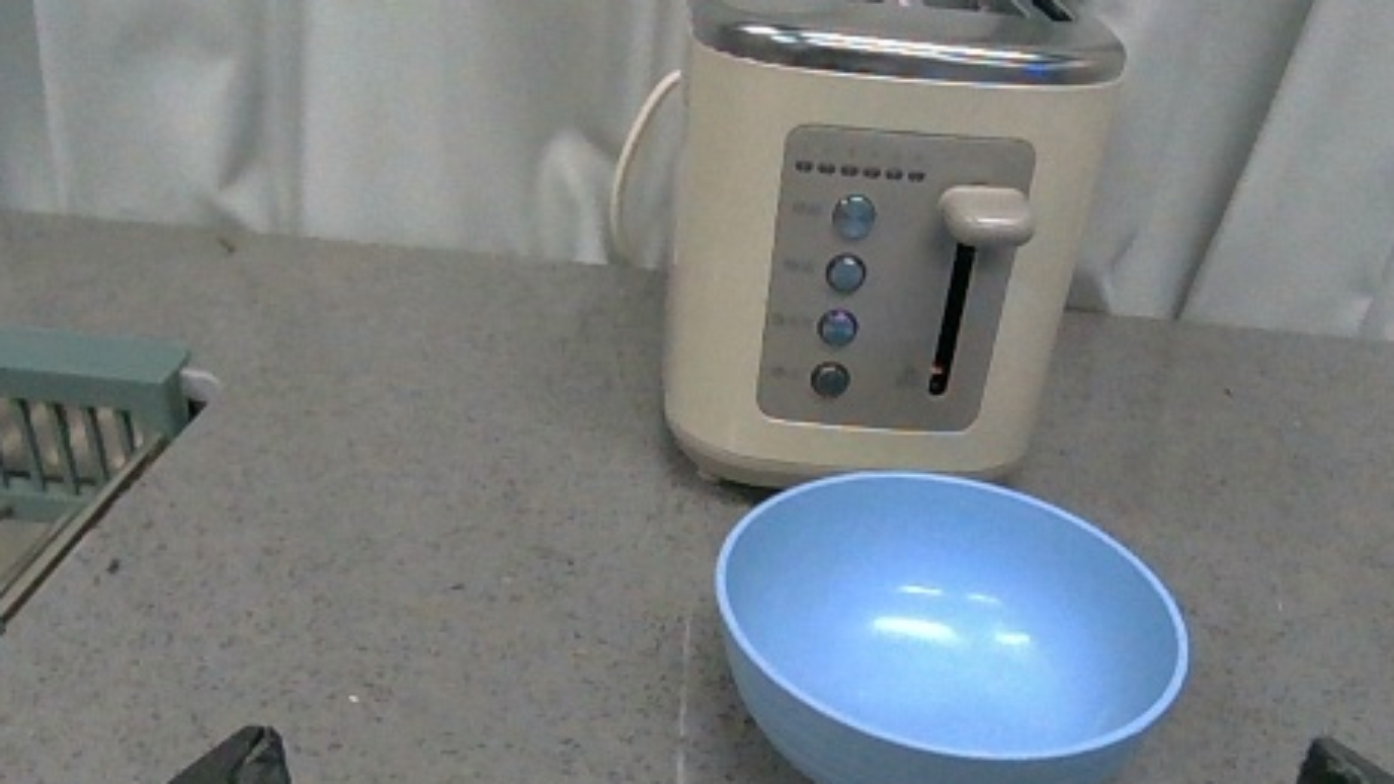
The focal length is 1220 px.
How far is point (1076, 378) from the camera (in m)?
0.634
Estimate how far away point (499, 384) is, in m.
0.588
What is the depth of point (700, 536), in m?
0.481
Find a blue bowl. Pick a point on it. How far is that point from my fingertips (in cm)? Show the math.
Where the fingertips would meet: at (786, 769), depth ≈ 10.2 cm
Blue bowl: at (946, 645), depth ≈ 41.5 cm
Ahead = object depth - fingertip depth = 41.5 - 10.2 = 31.3 cm
Right of the fingertips ≈ 8.6 cm
Down from the fingertips ≈ 1.4 cm
Total distance = √(ahead² + right² + down²) = √(31.3² + 8.6² + 1.4²) = 32.5 cm
